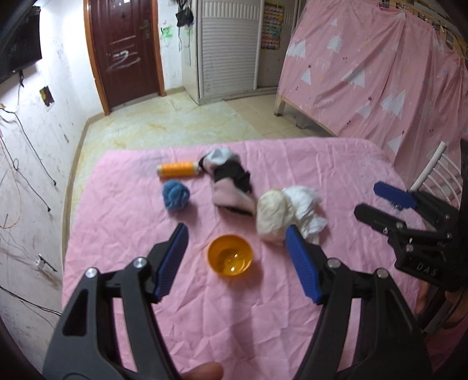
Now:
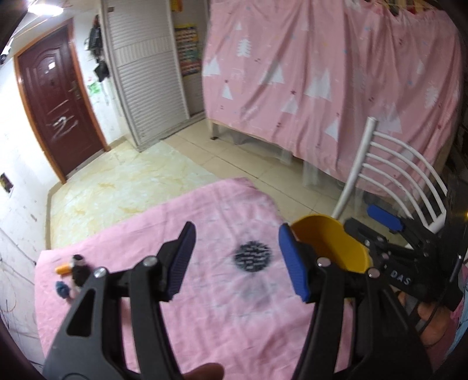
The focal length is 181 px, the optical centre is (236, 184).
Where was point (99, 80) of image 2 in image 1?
[178, 25]
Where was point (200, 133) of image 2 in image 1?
[264, 106]
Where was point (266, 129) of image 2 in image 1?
[335, 122]
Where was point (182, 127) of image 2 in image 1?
[247, 95]
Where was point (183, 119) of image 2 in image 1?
[249, 88]
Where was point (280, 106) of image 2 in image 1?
[354, 106]
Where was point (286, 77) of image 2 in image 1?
[367, 83]
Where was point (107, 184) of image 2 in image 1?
[158, 125]
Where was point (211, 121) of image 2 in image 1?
[281, 98]
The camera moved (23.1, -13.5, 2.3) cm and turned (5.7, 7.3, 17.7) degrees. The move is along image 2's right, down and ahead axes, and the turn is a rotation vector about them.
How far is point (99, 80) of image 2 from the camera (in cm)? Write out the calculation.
Same point in image 1: (178, 25)
Lens distortion: too large to triangulate
Estimated depth ≈ 119.9 cm
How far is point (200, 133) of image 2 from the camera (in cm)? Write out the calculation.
Same point in image 1: (264, 106)
Lens distortion: too large to triangulate
Estimated depth ≈ 204.3 cm
